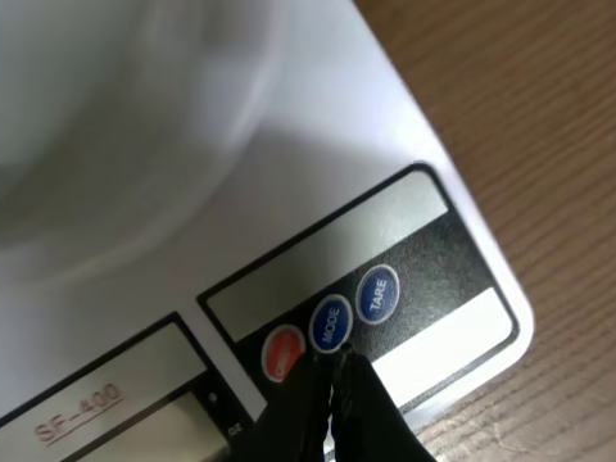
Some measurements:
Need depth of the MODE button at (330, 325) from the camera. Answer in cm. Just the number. 10.8
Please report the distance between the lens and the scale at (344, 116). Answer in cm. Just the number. 10.5
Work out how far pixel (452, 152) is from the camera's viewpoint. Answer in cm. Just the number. 12.6
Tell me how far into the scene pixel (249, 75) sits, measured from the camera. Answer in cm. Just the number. 10.0
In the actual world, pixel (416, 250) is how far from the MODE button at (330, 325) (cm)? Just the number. 2.9
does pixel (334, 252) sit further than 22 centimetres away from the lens Nope.
